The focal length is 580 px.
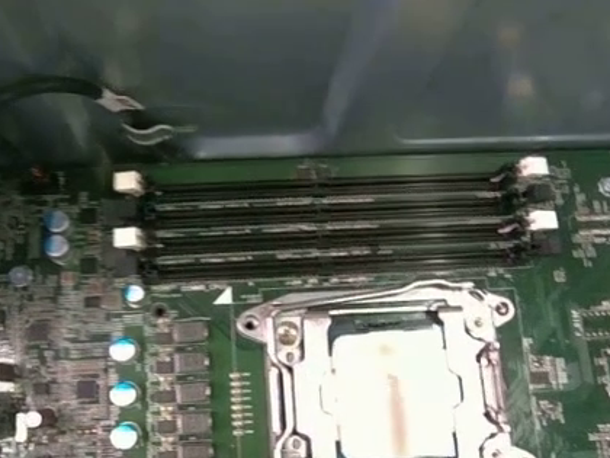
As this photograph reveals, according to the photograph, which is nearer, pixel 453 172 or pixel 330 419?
pixel 330 419

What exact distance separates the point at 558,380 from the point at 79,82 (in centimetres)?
19.5

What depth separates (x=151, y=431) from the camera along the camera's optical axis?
191mm

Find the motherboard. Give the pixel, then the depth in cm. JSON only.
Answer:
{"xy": [607, 380], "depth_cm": 22.0}

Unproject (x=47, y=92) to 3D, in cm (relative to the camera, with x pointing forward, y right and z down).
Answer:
(15.9, -7.3, -3.9)

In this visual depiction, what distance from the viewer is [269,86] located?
0.600ft

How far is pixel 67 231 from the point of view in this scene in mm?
202

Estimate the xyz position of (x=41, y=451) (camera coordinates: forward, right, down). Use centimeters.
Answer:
(18.4, -9.0, 7.6)

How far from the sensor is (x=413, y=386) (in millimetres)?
200

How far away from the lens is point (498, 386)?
20.7 centimetres

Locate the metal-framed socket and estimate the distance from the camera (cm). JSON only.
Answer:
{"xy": [281, 396], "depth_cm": 19.7}

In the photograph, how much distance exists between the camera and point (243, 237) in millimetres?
212

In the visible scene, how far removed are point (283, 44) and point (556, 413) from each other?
162 mm

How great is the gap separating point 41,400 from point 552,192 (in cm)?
19.7

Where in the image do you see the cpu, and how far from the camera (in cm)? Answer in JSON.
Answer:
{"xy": [397, 396], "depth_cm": 19.9}

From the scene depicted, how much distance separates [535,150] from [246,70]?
0.131 metres

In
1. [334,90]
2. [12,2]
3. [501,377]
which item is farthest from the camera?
[501,377]

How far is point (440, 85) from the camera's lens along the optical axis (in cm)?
18.9

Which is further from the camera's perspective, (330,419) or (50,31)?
(330,419)

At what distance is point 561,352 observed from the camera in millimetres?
220
